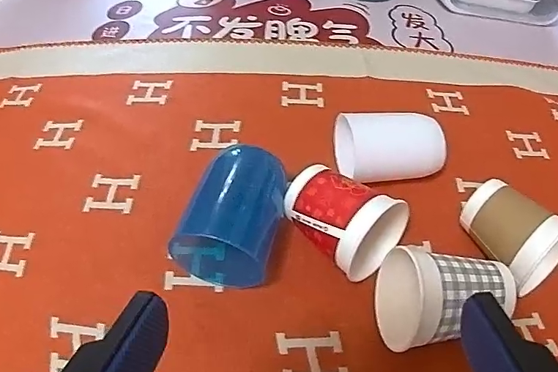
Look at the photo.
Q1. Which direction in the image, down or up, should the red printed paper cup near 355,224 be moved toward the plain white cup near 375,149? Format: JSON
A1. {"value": "up"}

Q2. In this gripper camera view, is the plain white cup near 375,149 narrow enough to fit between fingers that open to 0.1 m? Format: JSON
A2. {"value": true}

